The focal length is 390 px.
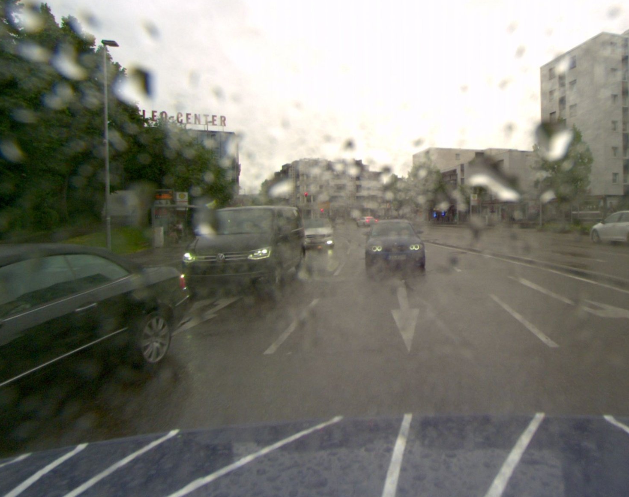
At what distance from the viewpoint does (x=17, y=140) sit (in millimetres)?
22223

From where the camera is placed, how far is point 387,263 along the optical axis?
10292mm

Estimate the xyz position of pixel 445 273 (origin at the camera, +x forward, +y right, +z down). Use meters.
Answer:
(10.29, 3.67, 0.70)

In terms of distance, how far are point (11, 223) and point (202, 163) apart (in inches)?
572

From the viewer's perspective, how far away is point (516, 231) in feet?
86.8

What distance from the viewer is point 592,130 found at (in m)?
35.1

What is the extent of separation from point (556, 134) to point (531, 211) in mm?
19204

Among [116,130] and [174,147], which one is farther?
[174,147]

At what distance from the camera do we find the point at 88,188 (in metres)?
35.5

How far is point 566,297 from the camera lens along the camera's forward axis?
650 cm

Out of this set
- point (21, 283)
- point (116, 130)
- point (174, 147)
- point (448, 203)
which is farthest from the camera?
point (448, 203)

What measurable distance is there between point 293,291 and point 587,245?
12950mm

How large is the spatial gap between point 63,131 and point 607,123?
149 ft

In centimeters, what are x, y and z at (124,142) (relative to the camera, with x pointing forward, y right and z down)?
(3183, -1293, -777)

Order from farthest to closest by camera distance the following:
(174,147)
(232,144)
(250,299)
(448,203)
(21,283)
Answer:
(448,203), (232,144), (174,147), (250,299), (21,283)

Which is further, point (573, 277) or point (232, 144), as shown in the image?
point (232, 144)

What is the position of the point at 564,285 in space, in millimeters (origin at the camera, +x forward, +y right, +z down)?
(7369, 5330, 838)

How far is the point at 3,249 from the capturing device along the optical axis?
1976 cm

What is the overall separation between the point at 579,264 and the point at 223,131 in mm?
45088

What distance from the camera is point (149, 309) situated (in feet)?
15.6

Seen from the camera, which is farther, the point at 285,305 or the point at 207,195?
the point at 207,195

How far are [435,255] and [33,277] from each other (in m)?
13.1

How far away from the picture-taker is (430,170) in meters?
57.0
